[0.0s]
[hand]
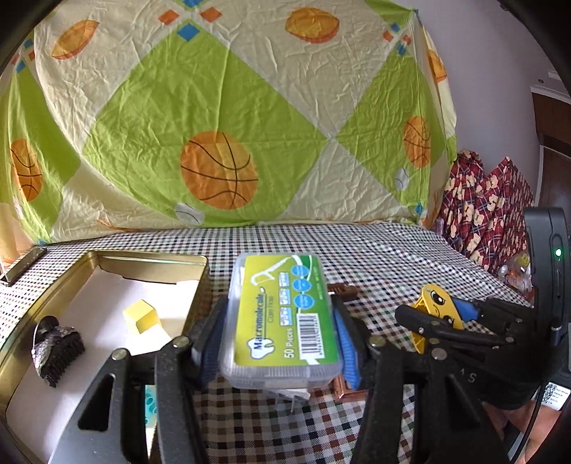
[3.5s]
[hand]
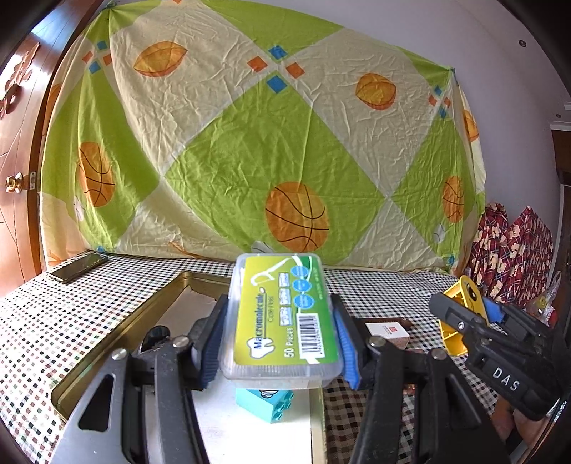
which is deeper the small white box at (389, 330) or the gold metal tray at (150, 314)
The small white box sits farther back.
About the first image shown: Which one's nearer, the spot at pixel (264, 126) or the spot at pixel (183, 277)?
The spot at pixel (183, 277), by the look of it.
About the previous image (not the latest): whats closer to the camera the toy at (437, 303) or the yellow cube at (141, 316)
The toy, by the look of it.
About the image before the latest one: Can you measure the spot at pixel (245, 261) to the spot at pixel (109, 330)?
It's about 191 mm.
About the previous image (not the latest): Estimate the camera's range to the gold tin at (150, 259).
It's roughly 248 mm from the lens.
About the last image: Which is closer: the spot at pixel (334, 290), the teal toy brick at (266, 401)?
The closer one is the teal toy brick at (266, 401).
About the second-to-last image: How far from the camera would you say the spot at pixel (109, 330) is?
Depth: 170 mm.
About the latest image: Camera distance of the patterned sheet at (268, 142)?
430 mm from the camera.
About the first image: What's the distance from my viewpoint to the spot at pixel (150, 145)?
Roughly 327 mm.
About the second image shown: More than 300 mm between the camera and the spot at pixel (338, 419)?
no
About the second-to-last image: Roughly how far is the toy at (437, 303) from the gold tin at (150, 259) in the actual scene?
Straight line: 321 mm.
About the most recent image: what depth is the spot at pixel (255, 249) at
The depth is 512 mm.
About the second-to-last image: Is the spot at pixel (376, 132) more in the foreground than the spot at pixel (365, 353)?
no
